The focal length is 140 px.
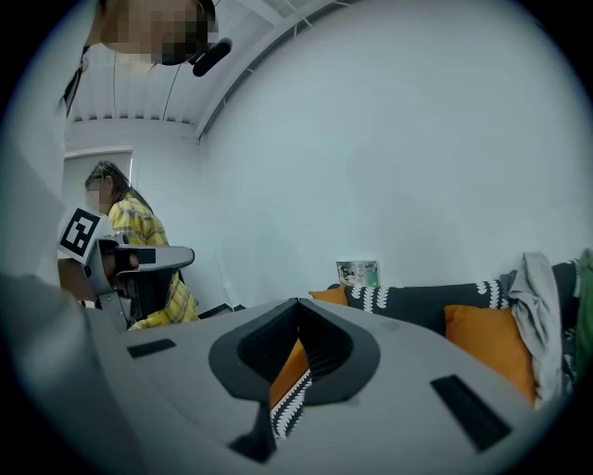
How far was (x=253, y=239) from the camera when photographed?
48.53 inches

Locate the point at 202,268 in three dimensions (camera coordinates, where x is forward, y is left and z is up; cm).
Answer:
(165.9, 130.1, -49.4)

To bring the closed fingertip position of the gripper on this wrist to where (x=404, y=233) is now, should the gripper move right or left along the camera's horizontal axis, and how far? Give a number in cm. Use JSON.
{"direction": "right", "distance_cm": 48.3}

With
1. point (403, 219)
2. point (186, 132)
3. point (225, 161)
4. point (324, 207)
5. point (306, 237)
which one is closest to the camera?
point (403, 219)

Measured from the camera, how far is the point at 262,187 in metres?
1.061

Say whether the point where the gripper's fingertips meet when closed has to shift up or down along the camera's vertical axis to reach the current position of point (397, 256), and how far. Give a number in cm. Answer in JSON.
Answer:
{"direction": "down", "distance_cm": 6.0}

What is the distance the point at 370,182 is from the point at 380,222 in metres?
0.195

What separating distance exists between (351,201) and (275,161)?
24.55 inches

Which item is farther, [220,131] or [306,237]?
[220,131]

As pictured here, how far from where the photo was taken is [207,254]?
5.722 feet

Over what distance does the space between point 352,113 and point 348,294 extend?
95.9 centimetres

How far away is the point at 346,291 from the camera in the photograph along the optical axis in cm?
70.1

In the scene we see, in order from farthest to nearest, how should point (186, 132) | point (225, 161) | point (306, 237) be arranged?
point (186, 132) > point (225, 161) > point (306, 237)

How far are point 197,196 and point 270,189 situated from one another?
58.22 inches

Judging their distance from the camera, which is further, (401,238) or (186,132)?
(186,132)

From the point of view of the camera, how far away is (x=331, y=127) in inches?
26.12

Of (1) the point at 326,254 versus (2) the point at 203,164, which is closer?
(1) the point at 326,254

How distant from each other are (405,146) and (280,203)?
0.802 m

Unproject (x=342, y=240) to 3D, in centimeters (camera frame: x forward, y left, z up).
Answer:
(73.4, -23.9, -4.6)

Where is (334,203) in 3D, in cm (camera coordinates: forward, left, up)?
(73.1, -19.8, 15.4)

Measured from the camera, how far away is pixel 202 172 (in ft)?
6.028

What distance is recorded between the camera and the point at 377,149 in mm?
550

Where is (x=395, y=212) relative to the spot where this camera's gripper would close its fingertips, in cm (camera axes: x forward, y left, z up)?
(44.8, -44.4, 14.0)

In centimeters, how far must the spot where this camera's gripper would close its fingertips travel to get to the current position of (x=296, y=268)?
88.0

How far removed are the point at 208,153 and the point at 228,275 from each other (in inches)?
69.37

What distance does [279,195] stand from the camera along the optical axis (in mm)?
967

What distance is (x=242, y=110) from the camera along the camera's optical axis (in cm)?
113.2
